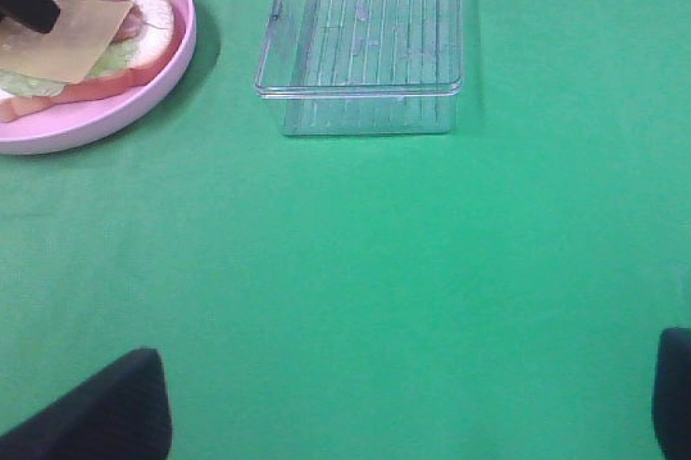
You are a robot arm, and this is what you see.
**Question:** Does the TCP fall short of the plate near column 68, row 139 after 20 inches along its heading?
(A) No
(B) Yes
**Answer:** A

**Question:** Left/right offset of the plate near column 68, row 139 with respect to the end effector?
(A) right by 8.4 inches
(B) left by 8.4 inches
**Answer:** B

